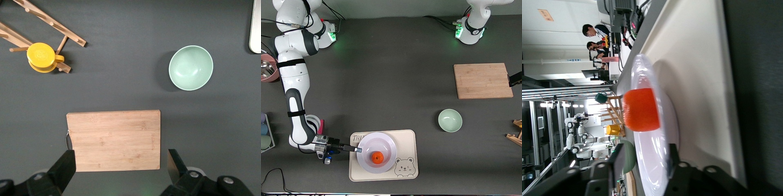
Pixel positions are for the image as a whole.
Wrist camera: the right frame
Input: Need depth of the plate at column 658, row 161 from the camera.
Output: 25.5 centimetres
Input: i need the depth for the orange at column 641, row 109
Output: 21.3 centimetres
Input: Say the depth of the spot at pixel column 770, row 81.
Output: 8.7 centimetres
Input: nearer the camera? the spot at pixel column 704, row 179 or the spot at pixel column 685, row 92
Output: the spot at pixel column 704, row 179
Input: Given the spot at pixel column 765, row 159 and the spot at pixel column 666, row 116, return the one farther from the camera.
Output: the spot at pixel column 666, row 116
